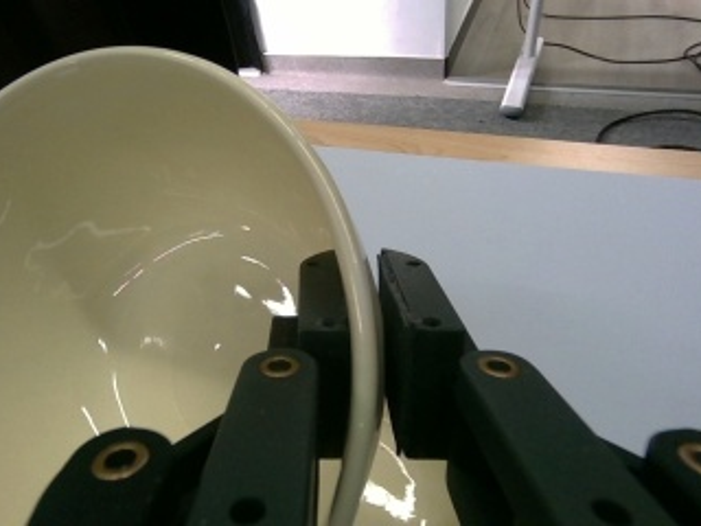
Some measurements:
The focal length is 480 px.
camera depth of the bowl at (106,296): 182 mm
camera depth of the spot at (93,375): 177 mm
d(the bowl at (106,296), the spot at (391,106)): 1706 mm
